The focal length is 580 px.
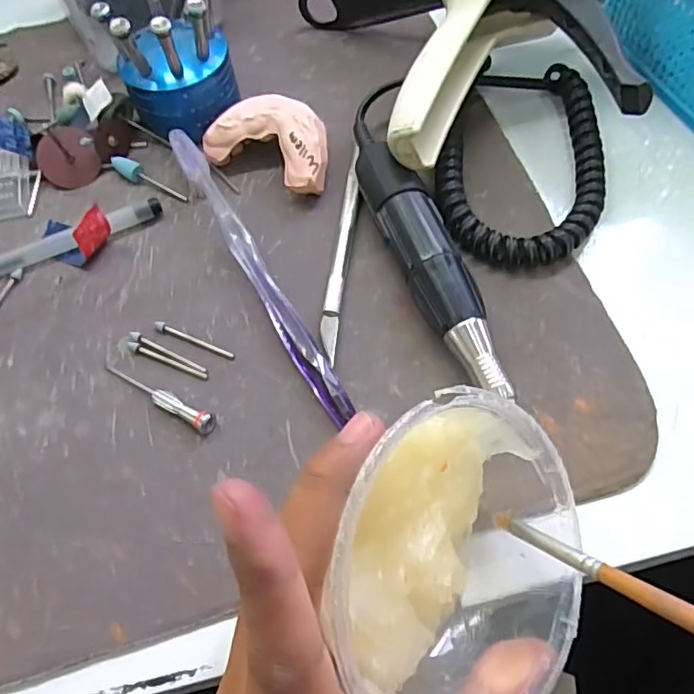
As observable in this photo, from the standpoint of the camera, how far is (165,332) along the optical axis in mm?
264

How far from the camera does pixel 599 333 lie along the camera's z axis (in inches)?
9.94

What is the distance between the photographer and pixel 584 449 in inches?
9.04

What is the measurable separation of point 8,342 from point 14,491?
0.07 m

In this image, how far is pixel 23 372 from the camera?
260 mm

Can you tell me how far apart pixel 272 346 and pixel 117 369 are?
0.230 feet

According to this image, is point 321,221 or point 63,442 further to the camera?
point 321,221

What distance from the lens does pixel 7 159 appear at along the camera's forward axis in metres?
0.31

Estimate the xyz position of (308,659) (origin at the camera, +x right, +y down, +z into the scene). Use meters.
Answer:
(-0.009, 0.070, 0.130)

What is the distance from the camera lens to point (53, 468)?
0.783ft

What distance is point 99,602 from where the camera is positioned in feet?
0.70

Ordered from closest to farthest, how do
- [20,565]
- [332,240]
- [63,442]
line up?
[20,565]
[63,442]
[332,240]

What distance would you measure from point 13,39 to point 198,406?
1.010 ft

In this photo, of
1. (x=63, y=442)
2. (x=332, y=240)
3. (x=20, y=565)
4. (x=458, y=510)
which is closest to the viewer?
(x=458, y=510)

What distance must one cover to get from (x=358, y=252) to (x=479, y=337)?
0.260ft

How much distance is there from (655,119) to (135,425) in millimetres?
314

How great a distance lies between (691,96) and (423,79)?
0.487 feet

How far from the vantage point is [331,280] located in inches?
10.55

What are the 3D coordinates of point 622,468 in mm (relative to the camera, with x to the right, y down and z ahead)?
(108, 47, 226)

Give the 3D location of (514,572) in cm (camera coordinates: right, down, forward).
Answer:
(6.1, 8.2, 20.9)

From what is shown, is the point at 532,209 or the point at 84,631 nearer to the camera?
the point at 84,631

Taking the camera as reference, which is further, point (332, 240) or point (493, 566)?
point (332, 240)

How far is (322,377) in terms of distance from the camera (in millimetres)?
241
